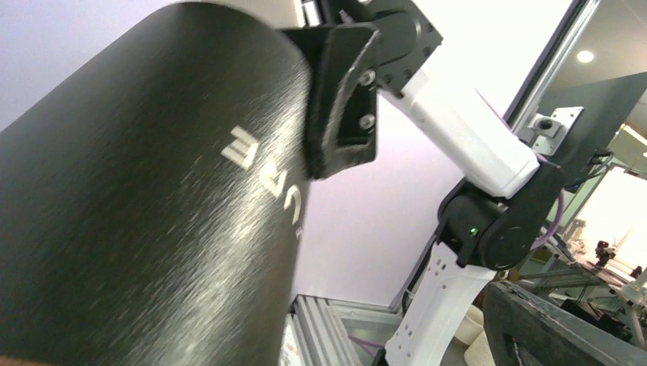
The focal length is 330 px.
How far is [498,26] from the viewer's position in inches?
24.83

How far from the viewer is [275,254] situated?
3.06 inches

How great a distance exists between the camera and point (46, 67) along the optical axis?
17.70 inches

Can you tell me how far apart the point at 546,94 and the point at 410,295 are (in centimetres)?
60.6

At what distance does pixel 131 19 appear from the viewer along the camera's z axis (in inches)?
18.13

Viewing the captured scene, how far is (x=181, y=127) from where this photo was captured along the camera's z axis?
6.9 centimetres

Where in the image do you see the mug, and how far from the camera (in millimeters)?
(152, 213), 57 millimeters

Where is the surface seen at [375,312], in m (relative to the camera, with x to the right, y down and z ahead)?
(0.126, 0.326, 0.826)

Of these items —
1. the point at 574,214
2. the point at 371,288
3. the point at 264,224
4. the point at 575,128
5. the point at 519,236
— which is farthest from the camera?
the point at 574,214

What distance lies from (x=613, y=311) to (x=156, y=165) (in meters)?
4.251

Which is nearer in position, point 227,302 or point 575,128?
point 227,302

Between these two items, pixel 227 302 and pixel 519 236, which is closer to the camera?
pixel 227 302

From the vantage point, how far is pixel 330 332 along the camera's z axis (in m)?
0.684

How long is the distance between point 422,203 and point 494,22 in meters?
0.398

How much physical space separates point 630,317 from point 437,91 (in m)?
3.980

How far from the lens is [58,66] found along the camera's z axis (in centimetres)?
45.4

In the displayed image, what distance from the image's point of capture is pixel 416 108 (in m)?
0.284

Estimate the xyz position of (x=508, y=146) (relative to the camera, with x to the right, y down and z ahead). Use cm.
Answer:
(18.2, -3.5, 32.6)
